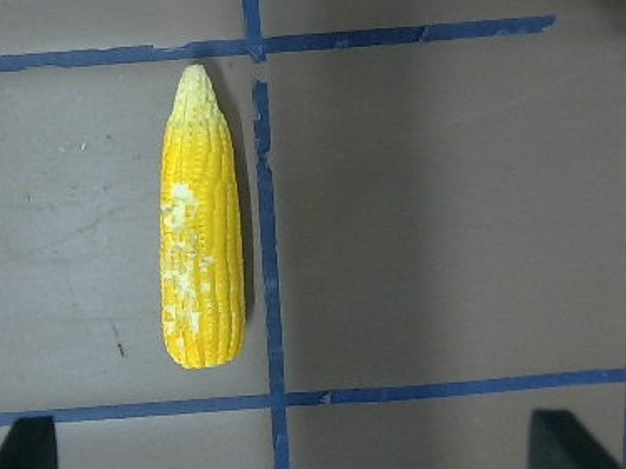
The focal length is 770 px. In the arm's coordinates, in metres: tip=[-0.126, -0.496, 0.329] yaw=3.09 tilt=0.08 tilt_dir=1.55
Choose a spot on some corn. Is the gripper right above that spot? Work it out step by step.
Corn: pixel (201, 261)
Where the gripper would land: (244, 145)
Error right in the picture ≈ -0.028 m
Error up in the picture ≈ -0.064 m
Picture right, in the arm's axes = (cos(yaw), sin(yaw)) = (cos(3.09), sin(3.09)) = (-0.999, 0.052)
Picture up, in the arm's axes = (-sin(yaw), cos(yaw)) = (-0.052, -0.999)
Move = error right * picture right + error up * picture up = -0.028 * (-0.999, 0.052) + (-0.064) * (-0.052, -0.999) = (0.031, 0.062) m
New position = tip + move = (-0.126, -0.496) + (0.031, 0.062) = (-0.095, -0.434) m
Distance to move = sqrt(0.031^2 + 0.062^2) = 0.069 m
Lined up (within 0.02 m)? 0.069 >= 0.02, so no
